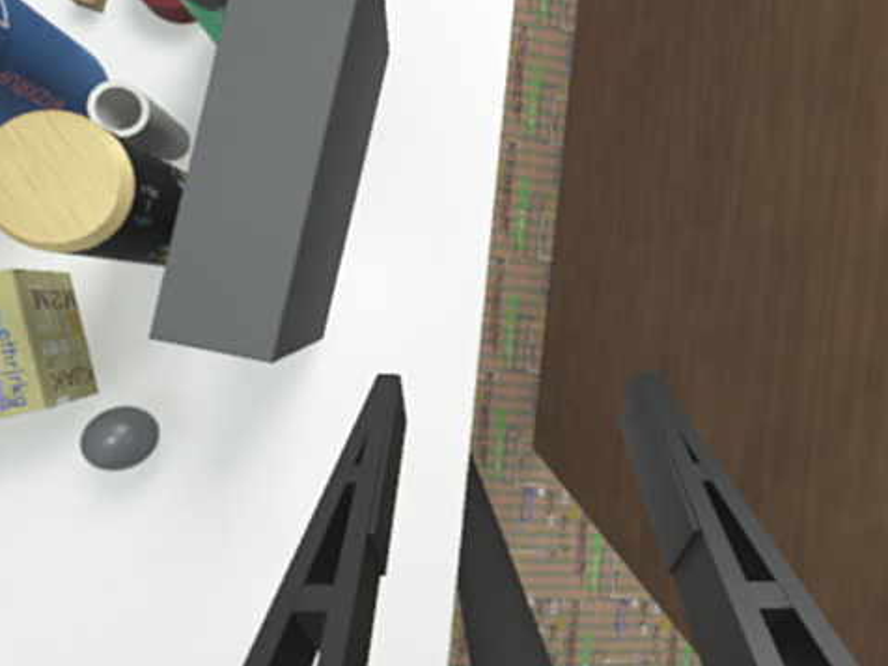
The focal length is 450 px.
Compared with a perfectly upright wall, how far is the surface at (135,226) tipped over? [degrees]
~0°.

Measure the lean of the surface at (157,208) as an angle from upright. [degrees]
~0°.

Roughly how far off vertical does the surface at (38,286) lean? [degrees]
~0°.

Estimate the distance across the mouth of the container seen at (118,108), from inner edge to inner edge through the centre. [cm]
~2.6cm.

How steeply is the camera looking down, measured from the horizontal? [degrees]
~84°.

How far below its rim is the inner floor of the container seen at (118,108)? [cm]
~5.1cm.

